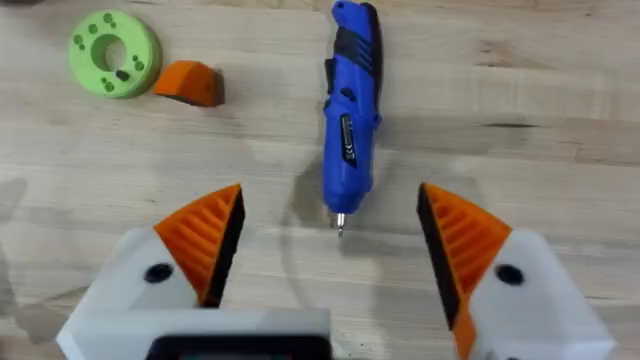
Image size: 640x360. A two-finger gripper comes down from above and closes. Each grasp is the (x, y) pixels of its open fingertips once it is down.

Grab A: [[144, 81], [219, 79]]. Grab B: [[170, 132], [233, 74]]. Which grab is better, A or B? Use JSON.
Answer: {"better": "A", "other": "slips"}

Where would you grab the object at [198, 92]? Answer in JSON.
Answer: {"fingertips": [[152, 112], [213, 52]]}

